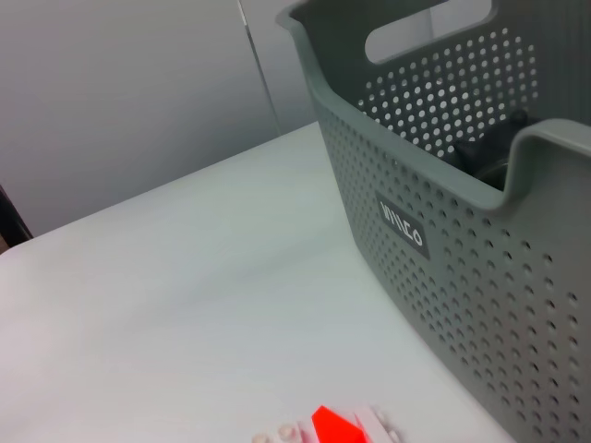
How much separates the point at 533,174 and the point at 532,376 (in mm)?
104

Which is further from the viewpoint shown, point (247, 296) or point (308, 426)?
point (247, 296)

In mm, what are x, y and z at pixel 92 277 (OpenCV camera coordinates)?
(-204, 52, 551)

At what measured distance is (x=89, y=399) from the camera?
0.409 metres

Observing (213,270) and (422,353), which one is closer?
(422,353)

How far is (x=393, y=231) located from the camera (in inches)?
12.34

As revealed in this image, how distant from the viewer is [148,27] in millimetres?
700

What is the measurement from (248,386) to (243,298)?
9.4 centimetres

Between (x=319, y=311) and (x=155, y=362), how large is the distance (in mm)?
129

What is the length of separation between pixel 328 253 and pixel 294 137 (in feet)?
0.867

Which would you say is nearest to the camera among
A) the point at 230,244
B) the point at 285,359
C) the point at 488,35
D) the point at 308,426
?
the point at 308,426

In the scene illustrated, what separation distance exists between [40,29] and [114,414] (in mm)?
497

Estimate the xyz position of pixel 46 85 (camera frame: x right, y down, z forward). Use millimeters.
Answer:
(-318, -174, 707)

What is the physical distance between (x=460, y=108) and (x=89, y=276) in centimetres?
38.2

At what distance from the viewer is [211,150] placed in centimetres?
79.7

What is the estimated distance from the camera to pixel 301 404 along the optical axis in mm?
351

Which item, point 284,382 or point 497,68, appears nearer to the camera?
point 284,382

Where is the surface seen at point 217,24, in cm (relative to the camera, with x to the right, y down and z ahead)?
(-10.6, -25.5, 71.8)

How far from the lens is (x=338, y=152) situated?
1.216ft

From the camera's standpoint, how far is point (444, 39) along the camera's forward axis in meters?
0.445

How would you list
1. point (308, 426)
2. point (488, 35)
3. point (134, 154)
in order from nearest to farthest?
point (308, 426) < point (488, 35) < point (134, 154)

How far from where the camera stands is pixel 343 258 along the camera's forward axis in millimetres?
463

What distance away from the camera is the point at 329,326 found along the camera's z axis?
401 mm
